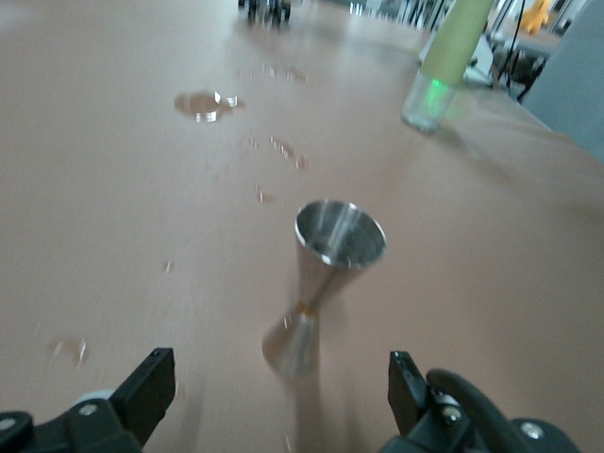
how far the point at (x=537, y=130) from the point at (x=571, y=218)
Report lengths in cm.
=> 38.3
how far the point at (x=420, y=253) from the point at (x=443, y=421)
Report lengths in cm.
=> 29.6
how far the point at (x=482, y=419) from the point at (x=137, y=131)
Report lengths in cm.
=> 44.8
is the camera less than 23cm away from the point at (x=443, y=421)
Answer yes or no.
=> yes
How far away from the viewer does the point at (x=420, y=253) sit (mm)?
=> 384
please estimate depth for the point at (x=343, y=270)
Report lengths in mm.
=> 183
